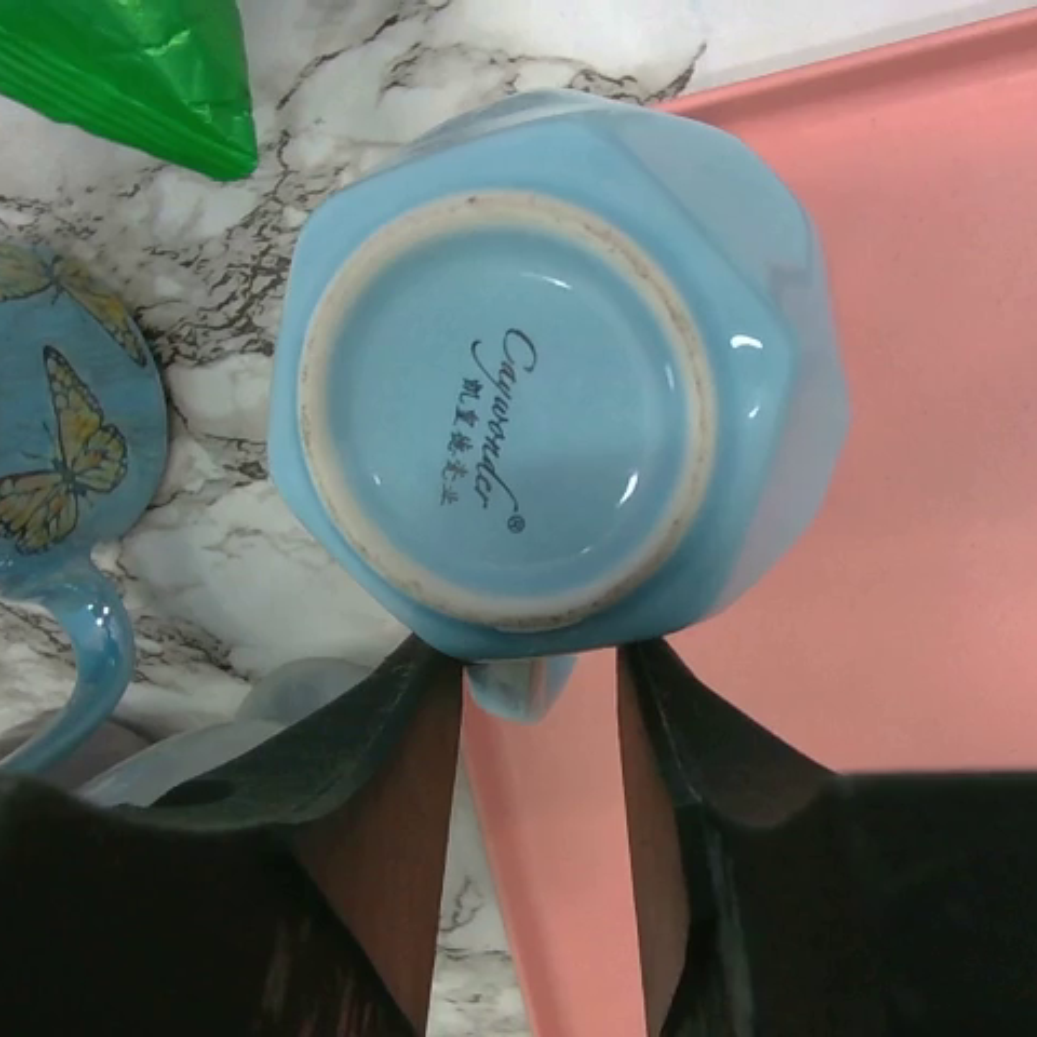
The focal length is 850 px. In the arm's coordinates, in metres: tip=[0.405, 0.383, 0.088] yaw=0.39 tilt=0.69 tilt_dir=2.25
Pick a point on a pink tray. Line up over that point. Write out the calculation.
Pink tray: at (1022, 584)
Spot straight below the gripper: (539, 635)
Offset right in the image ≈ 0.096 m
Offset up in the image ≈ -0.005 m (as if seen from straight overhead; perspective puts the point's pixel above the landing spot)
Image right, in the arm's axes = (cos(yaw), sin(yaw)) = (cos(0.39), sin(0.39)) = (0.925, 0.380)
Image up, in the arm's axes = (-sin(yaw), cos(yaw)) = (-0.380, 0.925)
Move = offset right × image right + offset up × image up = 0.096 × (0.925, 0.380) + (-0.005) × (-0.380, 0.925) = (0.091, 0.032) m
Target = tip + move = (0.405, 0.383) + (0.091, 0.032) = (0.496, 0.415) m
Distance to move = √(0.091² + 0.032²) = 0.096 m
Lined up to begin with (within 0.02 m)? 0.096 ≥ 0.02, so no
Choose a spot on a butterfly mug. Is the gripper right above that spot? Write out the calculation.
Butterfly mug: at (18, 379)
Spot straight below the gripper: (539, 635)
Offset right in the image ≈ -0.116 m
Offset up in the image ≈ 0.044 m
Image right, in the arm's axes = (cos(yaw), sin(yaw)) = (cos(0.39), sin(0.39)) = (0.925, 0.380)
Image up, in the arm's axes = (-sin(yaw), cos(yaw)) = (-0.380, 0.925)
Move = offset right × image right + offset up × image up = -0.116 × (0.925, 0.380) + 0.044 × (-0.380, 0.925) = (-0.124, -0.003) m
Target = tip + move = (0.405, 0.383) + (-0.124, -0.003) = (0.281, 0.380) m
Distance to move = √((-0.124)² + (-0.003)²) = 0.124 m
Lined up (within 0.02 m)? 0.124 ≥ 0.02, so no
